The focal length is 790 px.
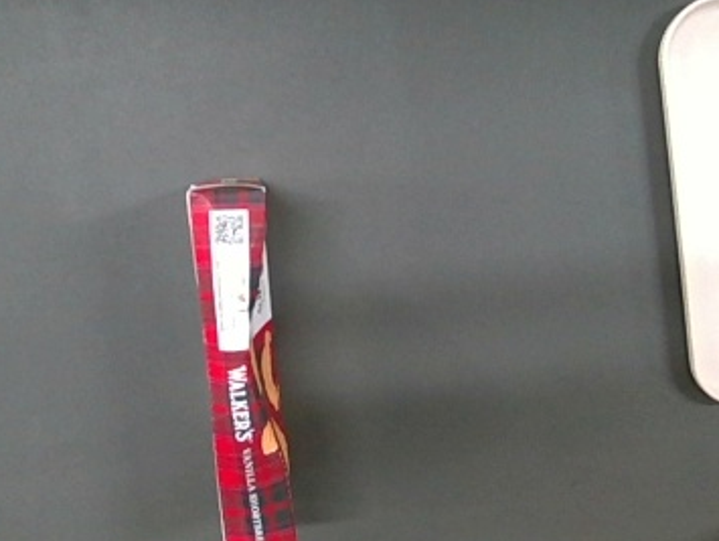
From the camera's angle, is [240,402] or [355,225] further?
[355,225]

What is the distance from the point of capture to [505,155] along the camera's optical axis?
1.704 feet

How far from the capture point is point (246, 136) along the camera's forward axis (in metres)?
0.495

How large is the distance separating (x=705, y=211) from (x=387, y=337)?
22.1cm

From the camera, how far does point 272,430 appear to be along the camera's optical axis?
1.401 feet

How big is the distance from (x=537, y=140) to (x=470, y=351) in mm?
143

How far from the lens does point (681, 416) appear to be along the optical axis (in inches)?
22.13

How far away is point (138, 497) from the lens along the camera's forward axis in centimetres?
51.9

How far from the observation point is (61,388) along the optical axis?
501mm

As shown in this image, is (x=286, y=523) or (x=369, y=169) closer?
(x=286, y=523)

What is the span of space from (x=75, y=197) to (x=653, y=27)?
0.377 m

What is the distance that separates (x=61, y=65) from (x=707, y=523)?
0.538m

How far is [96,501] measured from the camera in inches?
20.26

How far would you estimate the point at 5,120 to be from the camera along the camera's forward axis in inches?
18.62

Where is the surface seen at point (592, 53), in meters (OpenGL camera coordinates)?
(0.144, 0.135, -0.518)

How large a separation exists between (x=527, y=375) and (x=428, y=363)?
0.069m

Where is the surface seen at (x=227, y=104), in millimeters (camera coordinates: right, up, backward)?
(-83, 103, -491)

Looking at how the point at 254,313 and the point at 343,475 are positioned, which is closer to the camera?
the point at 254,313

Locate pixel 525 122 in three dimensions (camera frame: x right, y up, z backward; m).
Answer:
(0.103, 0.093, -0.518)

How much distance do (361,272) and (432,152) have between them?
0.088 meters

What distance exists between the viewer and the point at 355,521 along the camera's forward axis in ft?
1.777

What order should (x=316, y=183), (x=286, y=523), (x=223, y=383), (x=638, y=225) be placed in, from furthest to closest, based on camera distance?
(x=638, y=225)
(x=316, y=183)
(x=286, y=523)
(x=223, y=383)

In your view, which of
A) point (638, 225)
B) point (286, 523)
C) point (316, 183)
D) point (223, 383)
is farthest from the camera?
point (638, 225)
